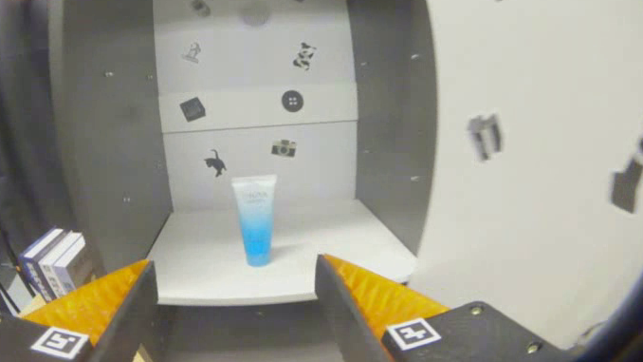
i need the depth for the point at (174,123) 498 mm
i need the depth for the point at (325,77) 552 mm
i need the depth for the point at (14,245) 564 mm
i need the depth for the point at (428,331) 86 mm
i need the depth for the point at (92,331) 73 mm
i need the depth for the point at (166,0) 424 mm
